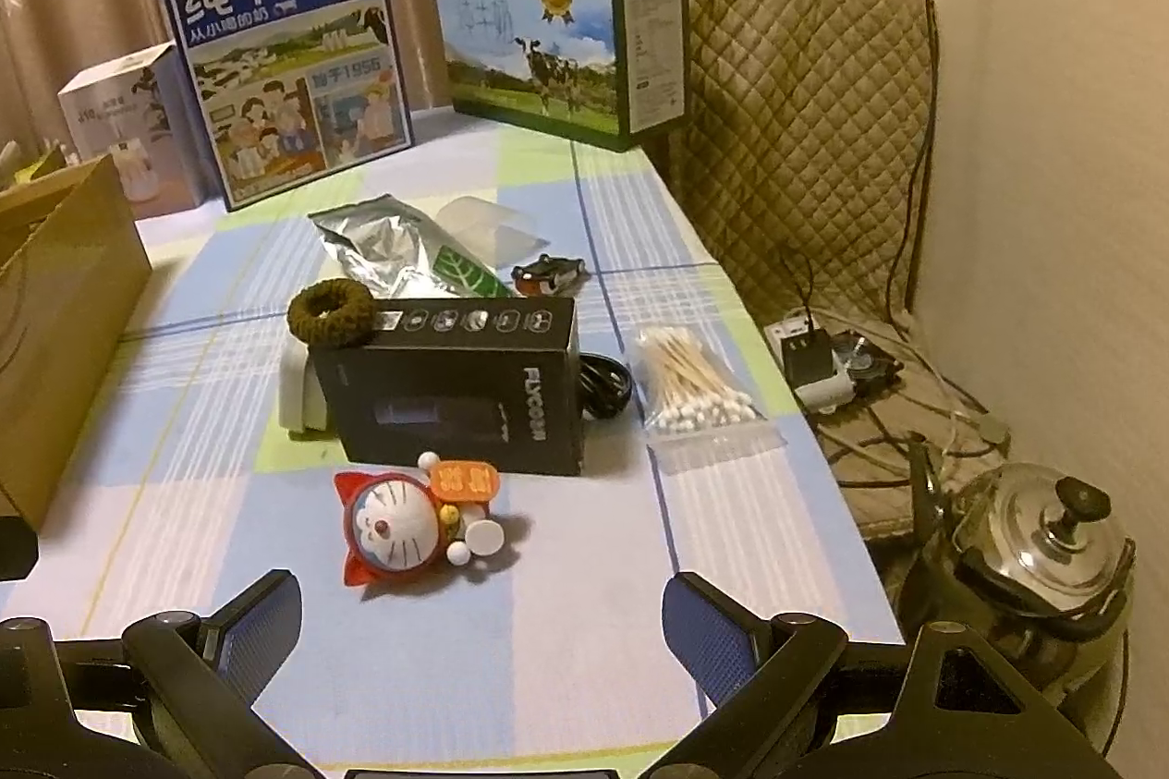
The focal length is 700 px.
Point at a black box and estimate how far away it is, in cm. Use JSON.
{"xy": [457, 392], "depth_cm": 33.0}
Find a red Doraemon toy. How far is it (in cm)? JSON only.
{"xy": [413, 516], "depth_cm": 29.4}
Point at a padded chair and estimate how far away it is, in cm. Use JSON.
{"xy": [798, 85], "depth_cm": 75.1}
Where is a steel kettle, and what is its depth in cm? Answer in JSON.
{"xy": [1036, 554], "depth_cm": 42.2}
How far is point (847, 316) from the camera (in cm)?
90.6
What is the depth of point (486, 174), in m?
0.661
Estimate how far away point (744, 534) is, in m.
0.308
